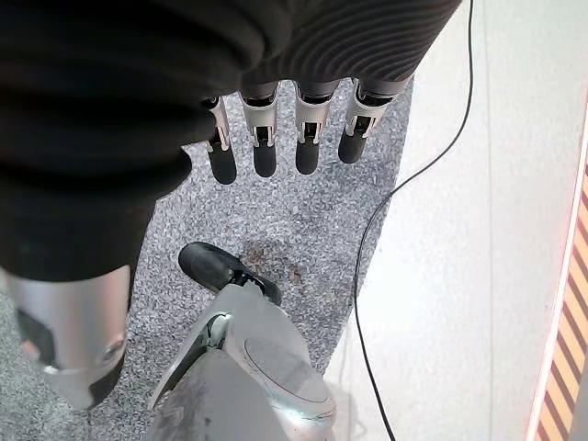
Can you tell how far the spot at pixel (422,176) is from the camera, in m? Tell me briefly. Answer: I'd estimate 0.608 m.
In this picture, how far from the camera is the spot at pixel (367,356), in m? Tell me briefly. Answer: Close to 0.557 m.
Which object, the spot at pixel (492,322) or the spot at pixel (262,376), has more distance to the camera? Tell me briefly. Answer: I think the spot at pixel (492,322).
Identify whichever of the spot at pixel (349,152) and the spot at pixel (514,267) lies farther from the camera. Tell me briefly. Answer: The more distant is the spot at pixel (514,267).
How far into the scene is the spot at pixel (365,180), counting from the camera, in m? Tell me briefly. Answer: Close to 0.585 m.
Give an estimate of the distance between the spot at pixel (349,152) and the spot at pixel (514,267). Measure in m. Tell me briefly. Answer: I'd say 0.646 m.
